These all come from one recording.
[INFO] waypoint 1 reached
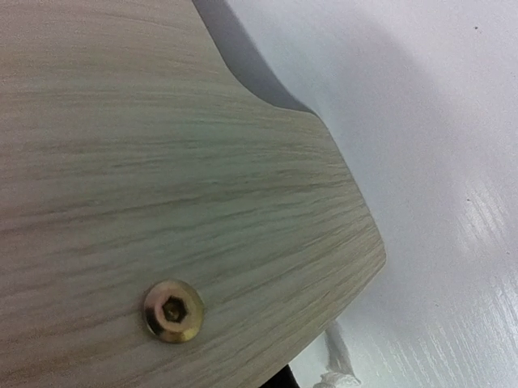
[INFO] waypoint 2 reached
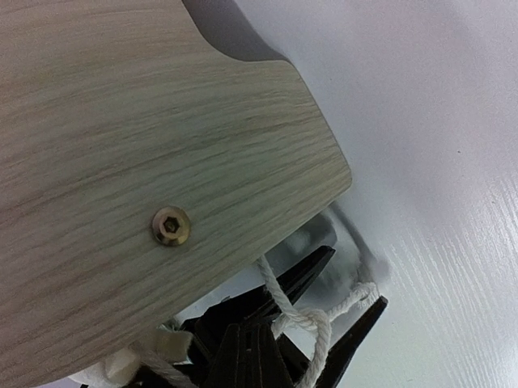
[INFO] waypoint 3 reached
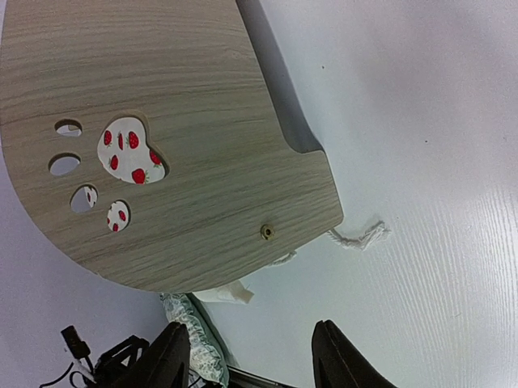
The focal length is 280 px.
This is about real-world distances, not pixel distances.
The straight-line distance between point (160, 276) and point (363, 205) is 190 mm.
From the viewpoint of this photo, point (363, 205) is 250 mm away.
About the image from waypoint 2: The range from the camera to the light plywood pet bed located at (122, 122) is 79 mm.
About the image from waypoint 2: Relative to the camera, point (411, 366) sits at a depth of 152 mm.
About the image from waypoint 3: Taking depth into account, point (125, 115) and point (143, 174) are 41 mm apart.
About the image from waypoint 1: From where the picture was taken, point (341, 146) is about 124 mm away.
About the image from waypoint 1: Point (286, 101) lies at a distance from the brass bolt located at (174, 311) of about 119 mm.
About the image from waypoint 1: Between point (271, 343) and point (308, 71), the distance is 123 mm.
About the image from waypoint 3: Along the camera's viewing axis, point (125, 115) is 159 mm out.
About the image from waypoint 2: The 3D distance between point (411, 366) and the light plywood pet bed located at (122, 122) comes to 225 mm.
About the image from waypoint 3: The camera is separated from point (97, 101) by 149 mm.
